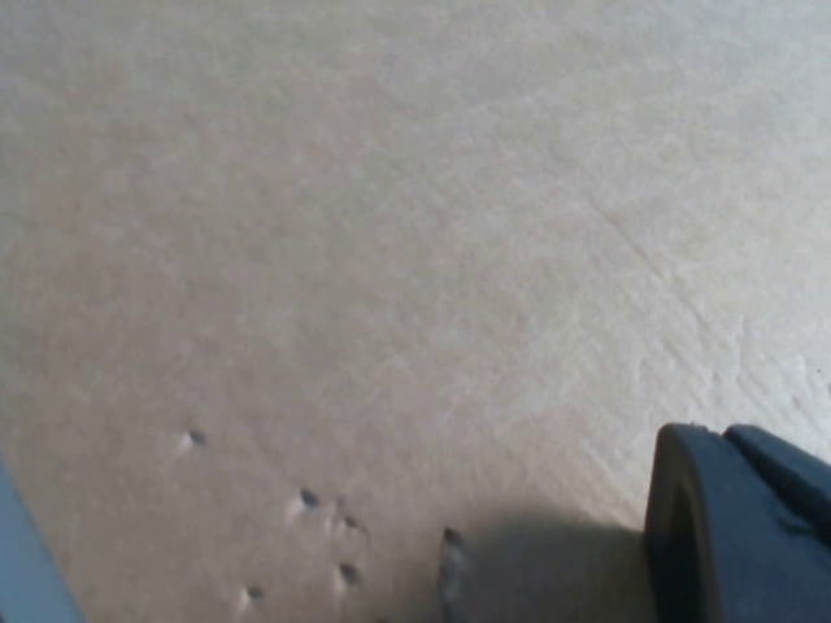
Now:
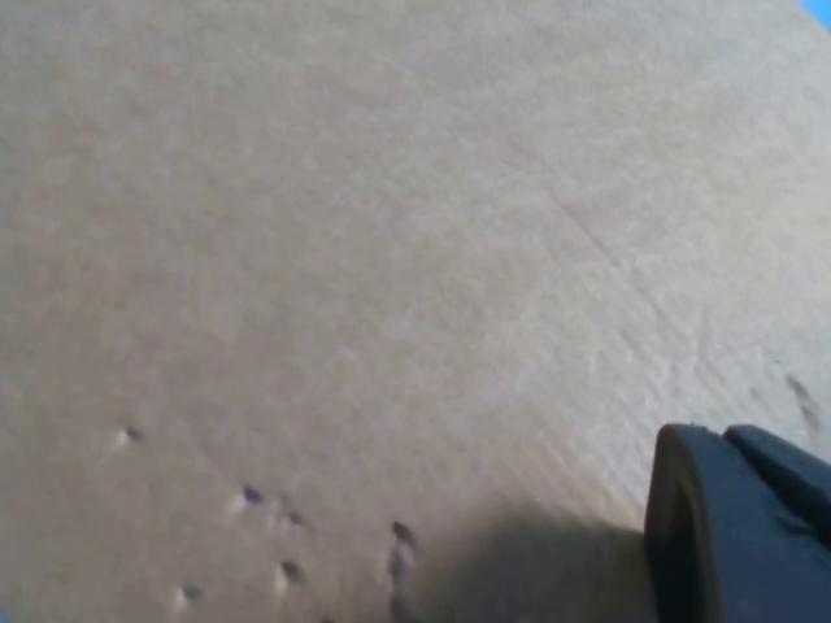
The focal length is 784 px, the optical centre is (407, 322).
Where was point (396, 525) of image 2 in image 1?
[448, 530]
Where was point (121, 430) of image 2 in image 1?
[185, 433]
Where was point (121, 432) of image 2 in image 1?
[185, 436]
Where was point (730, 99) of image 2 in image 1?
[768, 105]
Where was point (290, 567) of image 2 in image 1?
[347, 569]
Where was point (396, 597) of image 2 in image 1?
[448, 600]
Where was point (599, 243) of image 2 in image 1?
[640, 251]
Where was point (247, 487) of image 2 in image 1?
[304, 490]
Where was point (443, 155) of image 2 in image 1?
[486, 163]
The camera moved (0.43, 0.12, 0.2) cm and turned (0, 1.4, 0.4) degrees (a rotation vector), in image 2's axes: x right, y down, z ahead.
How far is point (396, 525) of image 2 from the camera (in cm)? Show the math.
Match in image 1: (448, 530)
Lens distortion: small
Without the rotation = (448, 530) rotated by (0, -1.4, -0.4) degrees = (430, 530)
Disparity in x = 430 - 396 = 34 px
Pixels from centre = 430 - 407 = 23 px
Depth = (focal length × move right - pixels from centre × move ahead) / disparity = (784 × 0.43 - 23 × 0.2) / 34 = (337.12 - 4.6) / 34 = 332.52 / 34 = 9.8 cm
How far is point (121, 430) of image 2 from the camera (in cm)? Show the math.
Match in image 1: (185, 433)
Lens distortion: small
Without the rotation = (185, 433) rotated by (0, -1.4, -0.4) degrees = (165, 435)
Disparity in x = 165 - 121 = 44 px
Pixels from centre = 165 - 407 = -242 px
Depth = (focal length × move right - pixels from centre × move ahead) / disparity = (784 × 0.43 - (-242) × 0.2) / 44 = (337.12 - (-48.4)) / 44 = 385.52 / 44 = 8.8 cm
